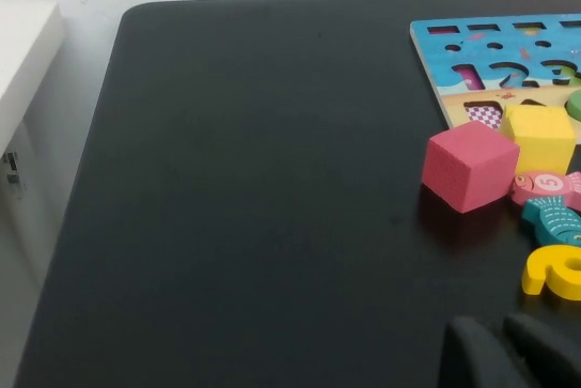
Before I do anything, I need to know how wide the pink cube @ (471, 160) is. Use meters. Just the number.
0.052

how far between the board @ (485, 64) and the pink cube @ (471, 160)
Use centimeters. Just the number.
18.2

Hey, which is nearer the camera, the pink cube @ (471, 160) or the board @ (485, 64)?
pink cube

